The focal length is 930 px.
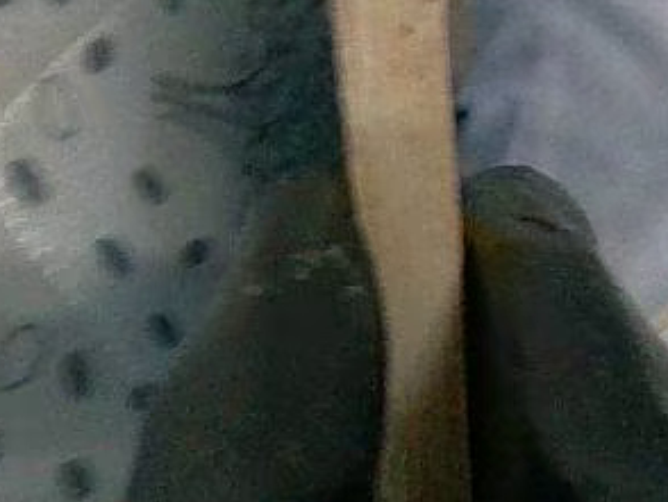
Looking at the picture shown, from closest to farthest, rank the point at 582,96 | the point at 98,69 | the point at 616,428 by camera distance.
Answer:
the point at 616,428 < the point at 98,69 < the point at 582,96

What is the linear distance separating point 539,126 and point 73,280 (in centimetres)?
13.8

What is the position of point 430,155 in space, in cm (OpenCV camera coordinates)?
(0.8, -0.8, 7.5)

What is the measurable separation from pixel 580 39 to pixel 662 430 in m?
0.178

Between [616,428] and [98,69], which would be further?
[98,69]

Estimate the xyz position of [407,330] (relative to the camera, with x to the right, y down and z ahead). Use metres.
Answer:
(0.006, 0.006, 0.074)

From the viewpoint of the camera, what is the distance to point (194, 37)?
148 mm

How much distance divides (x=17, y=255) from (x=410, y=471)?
2.65 inches

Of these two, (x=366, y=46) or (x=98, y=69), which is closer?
(x=366, y=46)

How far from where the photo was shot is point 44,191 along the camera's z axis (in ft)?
0.407

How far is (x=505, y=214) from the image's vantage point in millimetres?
78

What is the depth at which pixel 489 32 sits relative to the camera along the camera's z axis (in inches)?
9.06

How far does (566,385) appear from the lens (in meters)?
0.063

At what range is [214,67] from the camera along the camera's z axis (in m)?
0.150

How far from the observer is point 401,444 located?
7.4cm

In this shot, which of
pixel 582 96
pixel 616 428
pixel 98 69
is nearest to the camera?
pixel 616 428

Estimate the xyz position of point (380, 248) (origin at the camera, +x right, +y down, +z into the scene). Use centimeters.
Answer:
(0.4, 0.0, 7.5)

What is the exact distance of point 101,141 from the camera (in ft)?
0.431

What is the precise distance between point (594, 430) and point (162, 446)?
0.028 m

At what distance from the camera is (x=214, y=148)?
14.8 cm
